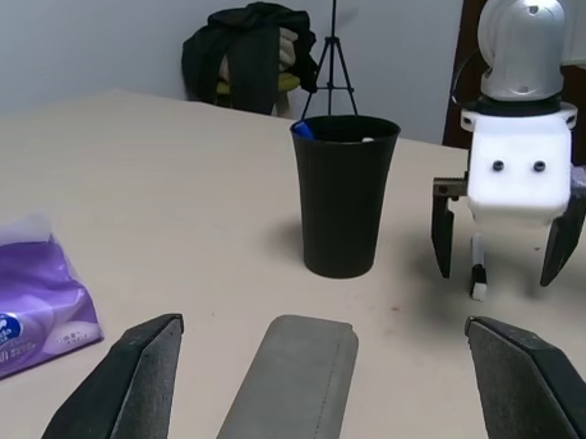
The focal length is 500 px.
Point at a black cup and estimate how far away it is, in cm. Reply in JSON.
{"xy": [342, 167], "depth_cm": 35.2}
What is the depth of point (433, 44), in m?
2.06
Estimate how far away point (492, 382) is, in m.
0.11
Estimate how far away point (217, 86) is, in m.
1.71
